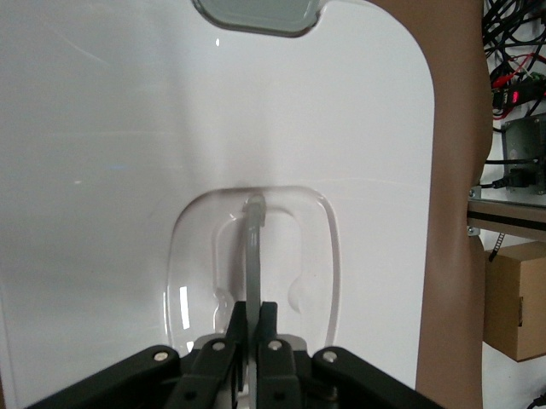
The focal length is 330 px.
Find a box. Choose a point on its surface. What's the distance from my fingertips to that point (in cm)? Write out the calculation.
Where the fingertips would meet: pixel (254, 333), depth ≈ 16.4 cm
Box: pixel (514, 324), depth ≈ 54.6 cm
Ahead = object depth − fingertip depth = 54.6 − 16.4 = 38.2 cm
Right of the fingertips ≈ 40.9 cm
Down from the fingertips ≈ 13.1 cm
Distance = √(ahead² + right² + down²) = √(38.2² + 40.9² + 13.1²) = 57.5 cm
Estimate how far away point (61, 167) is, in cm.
16.1
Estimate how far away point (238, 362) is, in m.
0.124
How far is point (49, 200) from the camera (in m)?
0.162
